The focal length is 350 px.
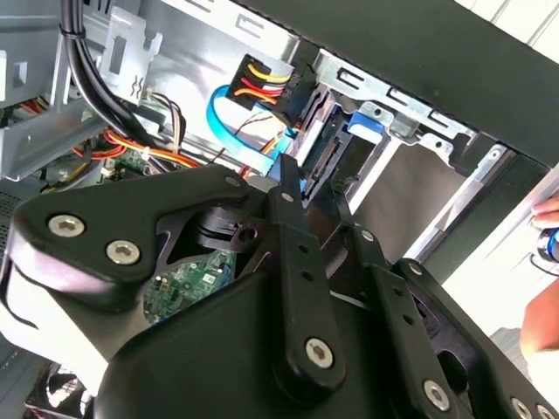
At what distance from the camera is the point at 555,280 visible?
0.423m

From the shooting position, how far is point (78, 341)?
6.5 centimetres

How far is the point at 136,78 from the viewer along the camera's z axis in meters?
0.260

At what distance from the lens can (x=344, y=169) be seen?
18.9 cm

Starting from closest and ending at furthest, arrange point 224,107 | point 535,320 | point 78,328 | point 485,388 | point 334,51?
point 78,328 → point 485,388 → point 334,51 → point 224,107 → point 535,320

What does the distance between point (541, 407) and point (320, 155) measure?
137 millimetres

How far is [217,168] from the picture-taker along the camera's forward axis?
112mm

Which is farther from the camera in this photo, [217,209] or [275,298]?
[217,209]

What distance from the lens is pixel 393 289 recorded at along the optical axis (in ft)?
0.314

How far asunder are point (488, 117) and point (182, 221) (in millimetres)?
138

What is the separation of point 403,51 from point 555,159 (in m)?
0.090

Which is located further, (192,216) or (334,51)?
(334,51)

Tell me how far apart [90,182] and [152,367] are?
0.362 m

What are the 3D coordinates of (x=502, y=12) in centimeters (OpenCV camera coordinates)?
(18.8, -16.3, 28.6)

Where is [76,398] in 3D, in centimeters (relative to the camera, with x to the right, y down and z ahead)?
(-20.1, 19.0, 34.0)

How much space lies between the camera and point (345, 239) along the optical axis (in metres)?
0.127

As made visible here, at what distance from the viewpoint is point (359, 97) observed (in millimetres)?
154

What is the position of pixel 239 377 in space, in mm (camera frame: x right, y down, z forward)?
(-7, 30, 61)

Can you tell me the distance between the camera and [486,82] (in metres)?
0.144

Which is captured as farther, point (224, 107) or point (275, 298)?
point (224, 107)

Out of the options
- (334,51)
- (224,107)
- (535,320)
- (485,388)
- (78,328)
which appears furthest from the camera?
(535,320)

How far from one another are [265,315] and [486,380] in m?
0.060

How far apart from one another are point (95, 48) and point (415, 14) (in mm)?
274
